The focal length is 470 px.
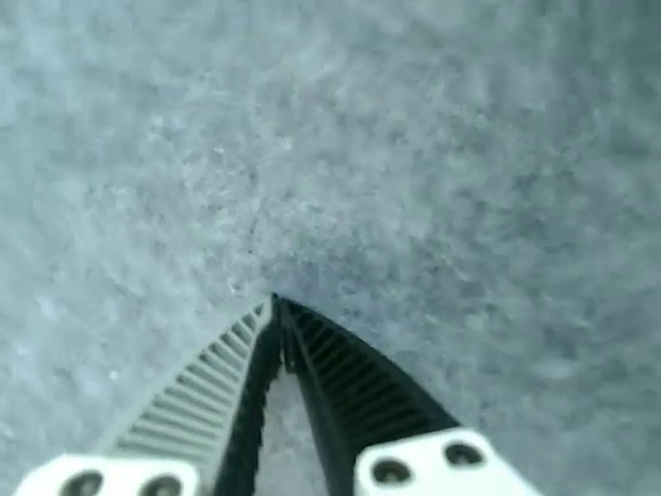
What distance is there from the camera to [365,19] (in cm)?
11.7

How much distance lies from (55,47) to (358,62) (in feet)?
0.27

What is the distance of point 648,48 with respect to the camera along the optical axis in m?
0.11

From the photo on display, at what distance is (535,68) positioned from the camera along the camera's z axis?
0.382ft

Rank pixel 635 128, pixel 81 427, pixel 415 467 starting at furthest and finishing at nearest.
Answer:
pixel 81 427, pixel 635 128, pixel 415 467

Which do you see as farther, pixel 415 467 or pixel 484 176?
pixel 484 176

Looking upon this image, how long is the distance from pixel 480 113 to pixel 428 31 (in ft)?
0.08

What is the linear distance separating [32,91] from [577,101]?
14.6cm

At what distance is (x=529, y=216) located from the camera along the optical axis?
0.12 m

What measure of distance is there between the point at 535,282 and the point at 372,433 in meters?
0.07

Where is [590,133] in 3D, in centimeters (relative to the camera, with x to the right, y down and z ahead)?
(6.8, -2.7, 11.8)

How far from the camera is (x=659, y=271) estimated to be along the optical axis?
0.12 metres

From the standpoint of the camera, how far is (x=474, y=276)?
0.427 feet

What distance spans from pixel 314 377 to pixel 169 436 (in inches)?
1.19

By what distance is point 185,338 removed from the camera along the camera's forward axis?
14.5cm

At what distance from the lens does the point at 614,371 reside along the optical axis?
0.13m

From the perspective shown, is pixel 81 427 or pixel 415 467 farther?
pixel 81 427

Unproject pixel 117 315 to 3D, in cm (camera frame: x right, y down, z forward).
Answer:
(-6.3, 2.2, 14.6)

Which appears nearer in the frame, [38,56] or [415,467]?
[415,467]

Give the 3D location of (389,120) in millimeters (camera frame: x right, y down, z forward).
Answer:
(18, -32, 123)

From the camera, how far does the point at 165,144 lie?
132 millimetres

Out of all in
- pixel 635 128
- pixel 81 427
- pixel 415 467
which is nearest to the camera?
pixel 415 467

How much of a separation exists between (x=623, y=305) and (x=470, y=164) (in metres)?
0.06
